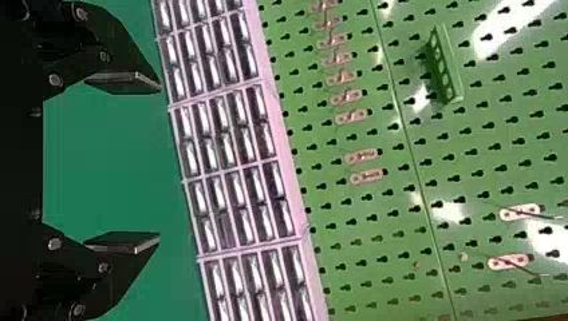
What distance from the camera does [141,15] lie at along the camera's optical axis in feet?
2.006

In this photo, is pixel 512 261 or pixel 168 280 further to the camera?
pixel 512 261

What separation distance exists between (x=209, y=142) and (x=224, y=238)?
0.665 feet

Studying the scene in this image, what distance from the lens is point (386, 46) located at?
701 millimetres

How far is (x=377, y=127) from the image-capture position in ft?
2.276

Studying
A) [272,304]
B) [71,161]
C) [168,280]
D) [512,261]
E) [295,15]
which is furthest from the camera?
[295,15]

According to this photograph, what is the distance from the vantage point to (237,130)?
59.6cm

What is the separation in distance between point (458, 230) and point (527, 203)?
0.498 ft

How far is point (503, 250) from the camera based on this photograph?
2.061 feet

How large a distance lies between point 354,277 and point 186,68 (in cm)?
61.5

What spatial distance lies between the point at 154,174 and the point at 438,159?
61.3 centimetres

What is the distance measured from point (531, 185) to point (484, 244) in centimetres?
16.4

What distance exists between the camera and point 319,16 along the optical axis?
0.736 metres

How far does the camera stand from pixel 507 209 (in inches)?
24.82

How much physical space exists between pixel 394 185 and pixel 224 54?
0.485 metres

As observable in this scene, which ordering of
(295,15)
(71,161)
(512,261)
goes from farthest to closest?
1. (295,15)
2. (512,261)
3. (71,161)

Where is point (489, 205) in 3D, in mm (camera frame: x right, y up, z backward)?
(455, -94, -638)

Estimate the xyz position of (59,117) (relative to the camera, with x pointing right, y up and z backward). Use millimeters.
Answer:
(-321, 66, -407)

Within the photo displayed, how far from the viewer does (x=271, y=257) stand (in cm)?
56.9

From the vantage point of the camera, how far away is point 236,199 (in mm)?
594

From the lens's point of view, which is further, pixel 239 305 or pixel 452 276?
pixel 452 276

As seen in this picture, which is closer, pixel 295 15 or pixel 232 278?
pixel 232 278

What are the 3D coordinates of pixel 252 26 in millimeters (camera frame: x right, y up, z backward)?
(-74, 308, -647)
